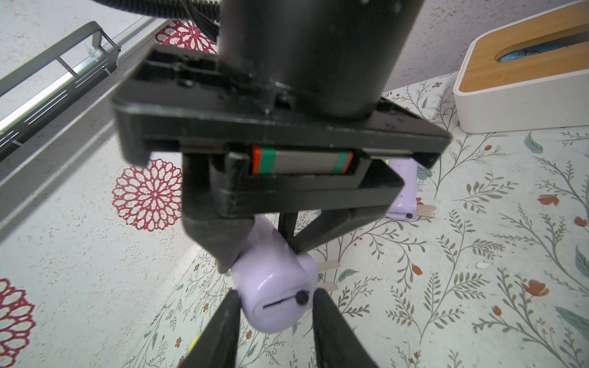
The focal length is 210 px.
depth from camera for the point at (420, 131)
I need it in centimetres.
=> 6.7 cm
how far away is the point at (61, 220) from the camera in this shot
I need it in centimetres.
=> 40.8 cm
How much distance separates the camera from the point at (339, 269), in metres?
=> 0.273 m
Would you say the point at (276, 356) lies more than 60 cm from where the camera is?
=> No
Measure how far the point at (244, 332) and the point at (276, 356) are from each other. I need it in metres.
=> 0.070 m
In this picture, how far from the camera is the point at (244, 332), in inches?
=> 12.1 in
